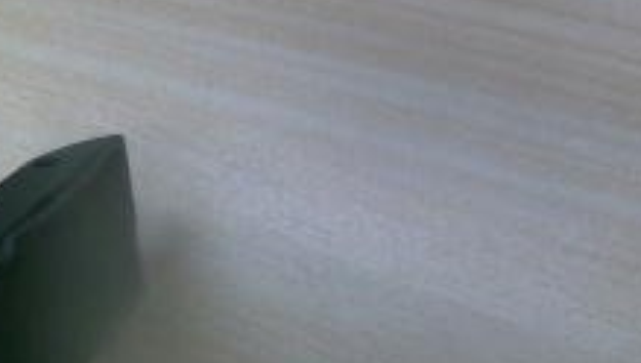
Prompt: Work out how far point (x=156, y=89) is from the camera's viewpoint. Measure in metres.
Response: 0.116 m

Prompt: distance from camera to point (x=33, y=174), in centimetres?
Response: 7.2 cm

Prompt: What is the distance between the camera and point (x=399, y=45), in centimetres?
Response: 11.4 cm

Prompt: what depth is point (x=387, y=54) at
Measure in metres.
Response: 0.114 m

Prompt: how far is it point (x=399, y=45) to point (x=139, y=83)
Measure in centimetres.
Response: 4.7 cm

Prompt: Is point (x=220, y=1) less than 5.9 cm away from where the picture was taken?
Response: No

